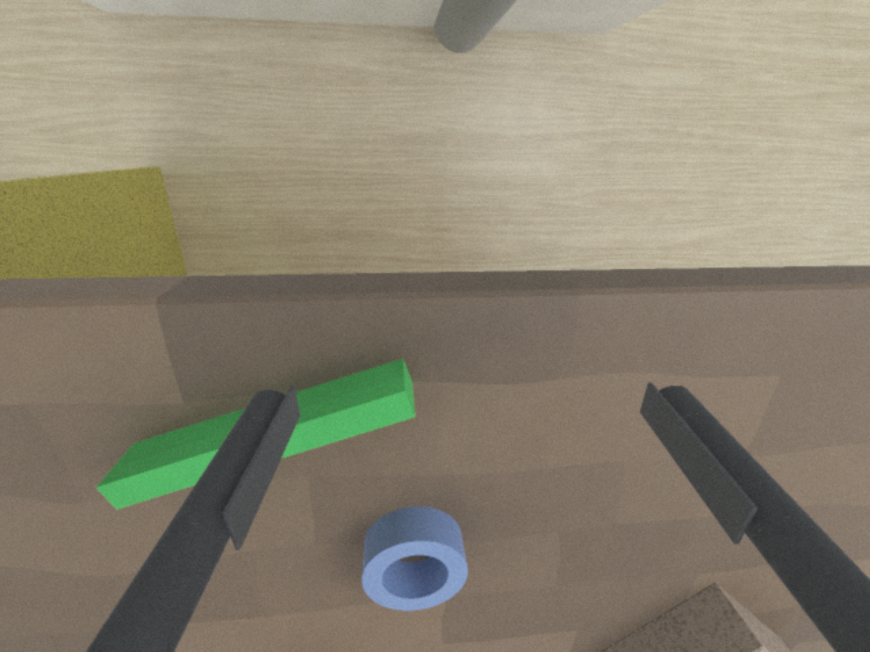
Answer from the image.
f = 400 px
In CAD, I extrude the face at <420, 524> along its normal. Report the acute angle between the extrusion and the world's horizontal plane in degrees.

0 degrees

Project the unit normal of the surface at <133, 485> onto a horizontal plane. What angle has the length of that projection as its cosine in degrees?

90 degrees

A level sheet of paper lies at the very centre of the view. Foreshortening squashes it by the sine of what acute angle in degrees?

65 degrees

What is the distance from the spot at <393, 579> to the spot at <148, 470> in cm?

12.6 centimeters

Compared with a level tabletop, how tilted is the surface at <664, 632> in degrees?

90 degrees

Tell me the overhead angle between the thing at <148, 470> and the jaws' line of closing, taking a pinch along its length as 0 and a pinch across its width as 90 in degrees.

16 degrees

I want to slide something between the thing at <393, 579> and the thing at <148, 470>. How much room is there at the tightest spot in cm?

6.8 centimeters

